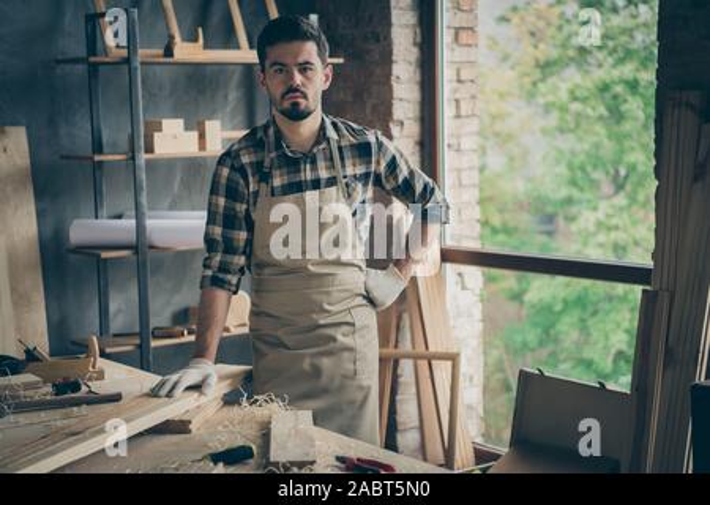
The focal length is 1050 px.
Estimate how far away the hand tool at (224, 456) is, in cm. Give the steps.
Edge pixels: (201, 459), (252, 446)
Physical size across the view ≈ 11.6 cm
Apparent size = √((252 - 201)² + (459 - 446)²) = 53 px
Depth = focal length × physical size / apparent size = 1050 × 11.6 / 53 = 229.8 cm
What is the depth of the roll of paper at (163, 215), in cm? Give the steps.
Edge pixels: (122, 214), (206, 214)
Physical size across the view ≈ 35.4 cm
Apparent size = 206 - 122 = 84 px
Depth = focal length × physical size / apparent size = 1050 × 35.4 / 84 = 442.5 cm
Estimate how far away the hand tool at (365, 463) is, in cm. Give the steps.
Edge pixels: (337, 462), (395, 468)
Physical size across the view ≈ 12.6 cm
Apparent size = √((395 - 337)² + (468 - 462)²) = 58 px
Depth = focal length × physical size / apparent size = 1050 × 12.6 / 58 = 228.1 cm
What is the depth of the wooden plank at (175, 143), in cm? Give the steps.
Edge pixels: (145, 143), (198, 141)
Physical size across the view ≈ 21.7 cm
Apparent size = √((198 - 145)² + (143 - 141)²) = 53 px
Depth = focal length × physical size / apparent size = 1050 × 21.7 / 53 = 429.9 cm
